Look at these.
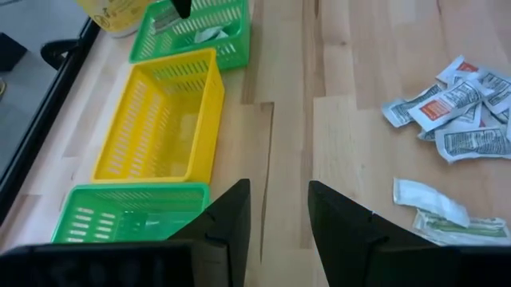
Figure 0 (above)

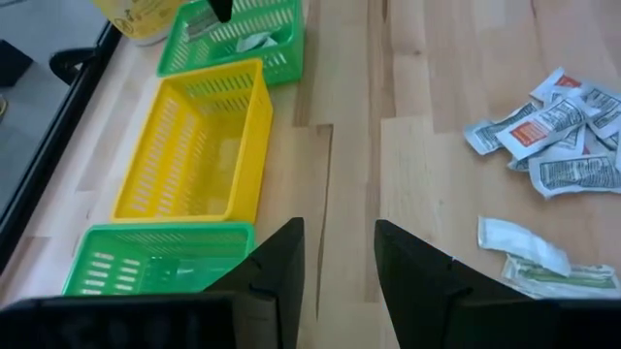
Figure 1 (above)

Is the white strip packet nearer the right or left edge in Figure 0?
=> Right.
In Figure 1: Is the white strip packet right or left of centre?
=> Right.
